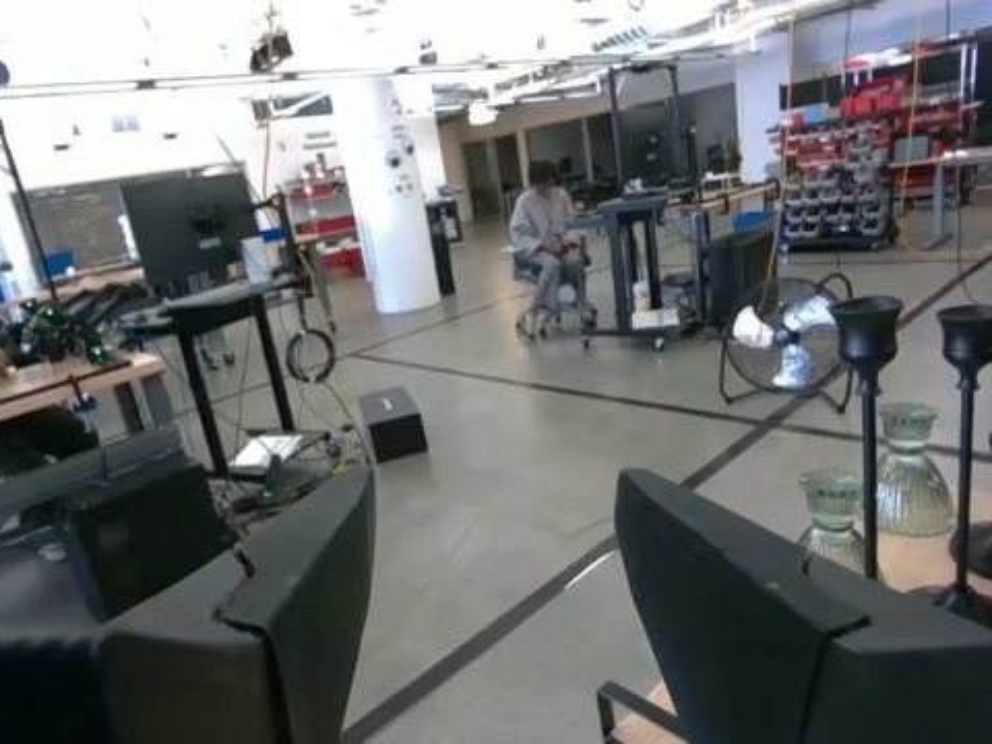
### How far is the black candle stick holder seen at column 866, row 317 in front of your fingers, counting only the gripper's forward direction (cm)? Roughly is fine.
20 cm

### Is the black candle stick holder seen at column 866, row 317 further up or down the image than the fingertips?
Up

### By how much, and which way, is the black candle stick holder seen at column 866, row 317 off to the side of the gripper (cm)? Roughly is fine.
Right: 19 cm

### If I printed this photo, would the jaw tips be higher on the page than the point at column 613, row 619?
Yes

